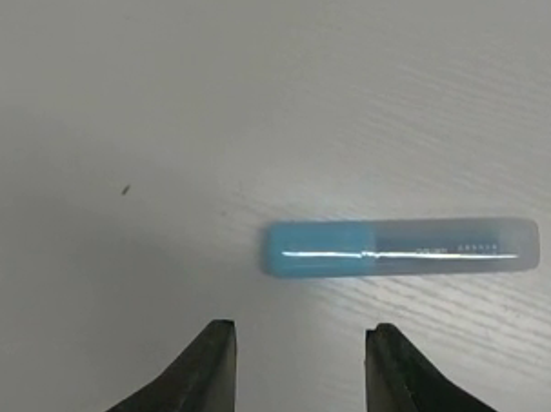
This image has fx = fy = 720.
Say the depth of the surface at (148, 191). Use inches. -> It's 12.4 in away.
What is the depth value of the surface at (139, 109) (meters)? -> Somewhere near 0.318 m.
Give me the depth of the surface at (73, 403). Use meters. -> 0.307 m or so.
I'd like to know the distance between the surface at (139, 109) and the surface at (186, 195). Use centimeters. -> About 4.3 cm apart.
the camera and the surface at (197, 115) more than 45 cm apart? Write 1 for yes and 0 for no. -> 0
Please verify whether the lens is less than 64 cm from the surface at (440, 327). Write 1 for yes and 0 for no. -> 1
